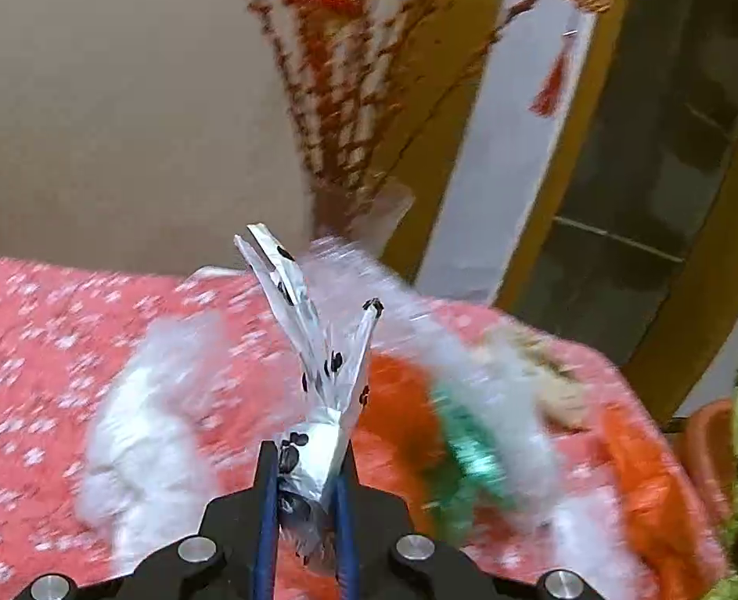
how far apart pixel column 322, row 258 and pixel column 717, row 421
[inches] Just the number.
18.2
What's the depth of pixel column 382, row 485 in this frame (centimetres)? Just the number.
18.1
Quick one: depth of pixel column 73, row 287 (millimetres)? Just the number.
298
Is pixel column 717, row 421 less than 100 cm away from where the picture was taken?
Yes
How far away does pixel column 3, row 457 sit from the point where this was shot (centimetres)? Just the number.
17.5
